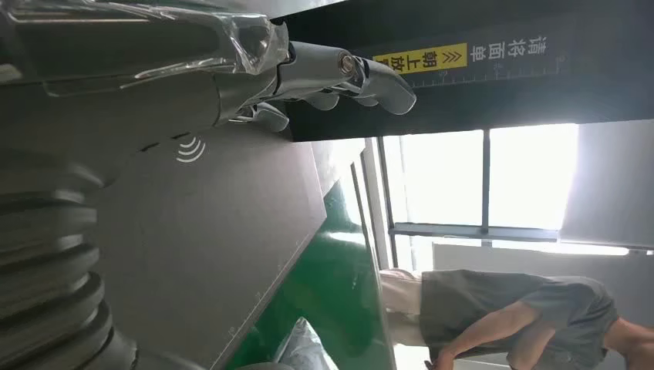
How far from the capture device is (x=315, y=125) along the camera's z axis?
1.331 ft
